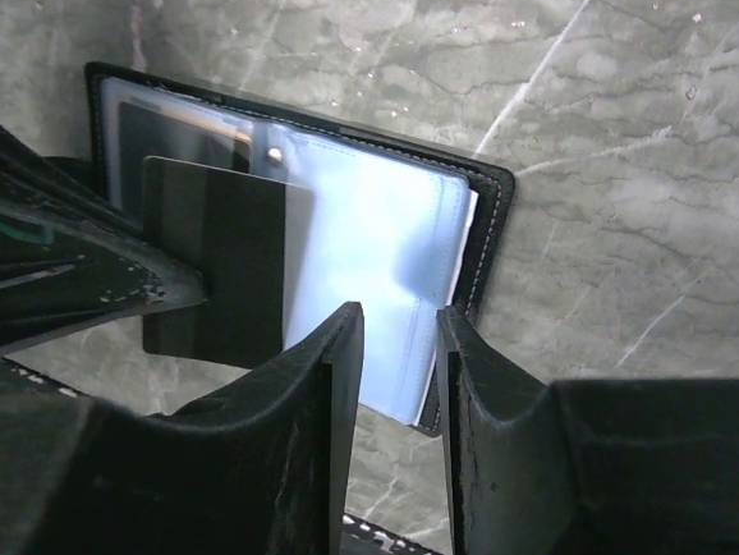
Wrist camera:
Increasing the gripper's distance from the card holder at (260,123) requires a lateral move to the right.
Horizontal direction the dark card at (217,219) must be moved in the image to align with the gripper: right.
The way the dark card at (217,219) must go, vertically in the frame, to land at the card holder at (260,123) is up.
